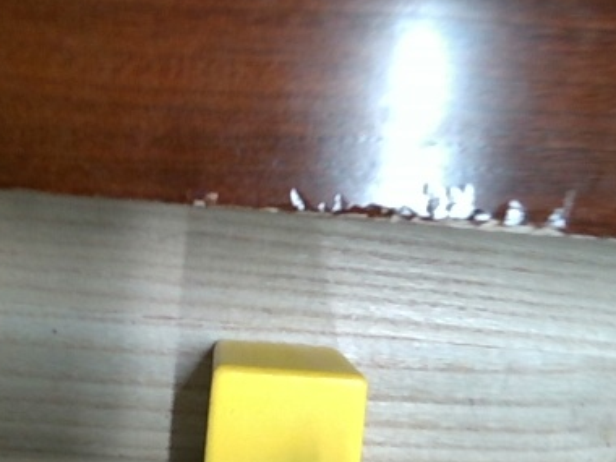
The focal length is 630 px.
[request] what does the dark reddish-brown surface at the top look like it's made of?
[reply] varnished wood or wood veneer
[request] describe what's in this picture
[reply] A yellow block sits on a pale grey wood-grain surface, below a shiny dark reddish-brown wooden panel with a chipped edge and a bright light reflection.
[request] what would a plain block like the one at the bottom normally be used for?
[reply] stacking or building, as a toy
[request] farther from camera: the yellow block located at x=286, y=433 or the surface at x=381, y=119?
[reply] Between the yellow block located at x=286, y=433 and the surface at x=381, y=119, the one lying at greater depth is the yellow block located at x=286, y=433.
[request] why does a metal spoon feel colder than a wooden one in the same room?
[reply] Metal conducts heat away from your hand faster than wood does.
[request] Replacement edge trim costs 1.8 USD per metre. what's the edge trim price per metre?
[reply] 1.8 USD
